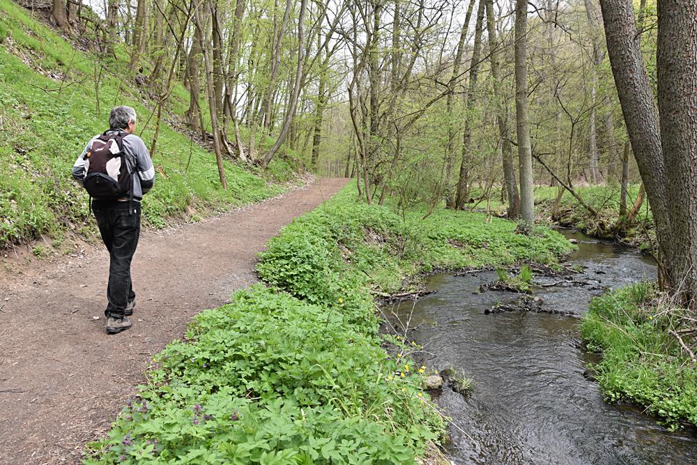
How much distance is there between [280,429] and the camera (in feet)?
7.11

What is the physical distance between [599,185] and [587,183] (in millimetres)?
3219

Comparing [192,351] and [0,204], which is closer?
[192,351]

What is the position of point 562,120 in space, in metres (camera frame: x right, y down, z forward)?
(9.12, -4.75, 16.81)

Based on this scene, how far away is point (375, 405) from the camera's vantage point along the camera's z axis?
3135mm

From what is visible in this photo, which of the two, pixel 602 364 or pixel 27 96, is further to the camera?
pixel 27 96

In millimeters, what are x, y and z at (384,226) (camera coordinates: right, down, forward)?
(997, -155, 10969)

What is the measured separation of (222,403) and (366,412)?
1.12 metres

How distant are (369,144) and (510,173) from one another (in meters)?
5.73

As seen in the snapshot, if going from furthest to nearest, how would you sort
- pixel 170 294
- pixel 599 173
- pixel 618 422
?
pixel 599 173 → pixel 170 294 → pixel 618 422

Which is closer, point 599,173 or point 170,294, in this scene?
point 170,294

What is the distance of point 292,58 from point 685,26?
17.3 metres

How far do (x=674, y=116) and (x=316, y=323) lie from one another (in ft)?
17.3

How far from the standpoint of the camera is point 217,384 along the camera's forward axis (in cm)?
298

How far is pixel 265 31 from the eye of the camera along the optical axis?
66.3 feet

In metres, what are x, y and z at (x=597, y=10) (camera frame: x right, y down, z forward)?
(10.65, -9.50, 16.88)

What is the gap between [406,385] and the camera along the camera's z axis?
139 inches

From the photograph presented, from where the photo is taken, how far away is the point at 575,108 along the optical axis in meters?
13.5

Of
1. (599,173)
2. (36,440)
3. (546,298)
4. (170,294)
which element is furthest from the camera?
(599,173)

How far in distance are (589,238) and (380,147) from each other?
844 cm

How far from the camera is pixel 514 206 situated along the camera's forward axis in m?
15.6

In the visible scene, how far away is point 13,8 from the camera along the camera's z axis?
12039 millimetres

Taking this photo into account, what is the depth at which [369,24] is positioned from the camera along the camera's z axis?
443 inches
